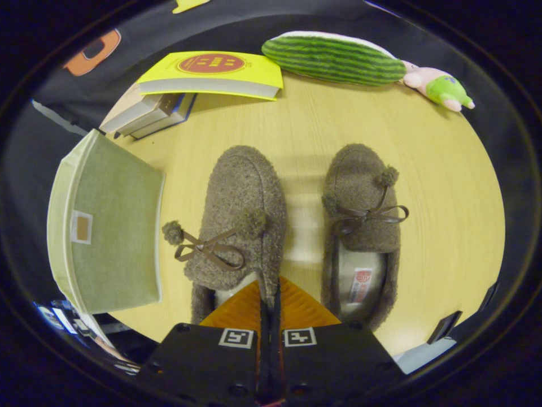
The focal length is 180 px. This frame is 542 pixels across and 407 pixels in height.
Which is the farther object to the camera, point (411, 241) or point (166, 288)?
point (166, 288)

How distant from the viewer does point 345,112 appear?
258mm

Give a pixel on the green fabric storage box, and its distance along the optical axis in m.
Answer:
[116,231], 0.170 m

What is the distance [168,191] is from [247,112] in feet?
0.703

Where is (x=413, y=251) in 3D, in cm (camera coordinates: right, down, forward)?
(19.5, 7.4, 18.1)

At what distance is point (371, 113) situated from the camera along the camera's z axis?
0.251m

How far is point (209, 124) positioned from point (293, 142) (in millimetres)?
171

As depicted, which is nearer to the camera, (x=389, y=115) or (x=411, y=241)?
(x=411, y=241)

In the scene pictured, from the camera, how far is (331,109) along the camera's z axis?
26.4cm

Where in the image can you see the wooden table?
(437, 226)

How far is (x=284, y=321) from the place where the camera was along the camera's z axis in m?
0.076

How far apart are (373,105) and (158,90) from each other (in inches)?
15.92

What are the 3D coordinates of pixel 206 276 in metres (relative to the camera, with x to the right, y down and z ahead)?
(-0.047, 0.060, 0.116)

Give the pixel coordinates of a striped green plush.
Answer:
(333, 56)

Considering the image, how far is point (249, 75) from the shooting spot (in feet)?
0.791

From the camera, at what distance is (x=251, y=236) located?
0.391ft

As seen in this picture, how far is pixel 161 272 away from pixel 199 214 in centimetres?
13.6

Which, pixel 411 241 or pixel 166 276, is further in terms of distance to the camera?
pixel 166 276

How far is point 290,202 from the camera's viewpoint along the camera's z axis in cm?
23.2

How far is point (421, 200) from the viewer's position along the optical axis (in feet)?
0.647
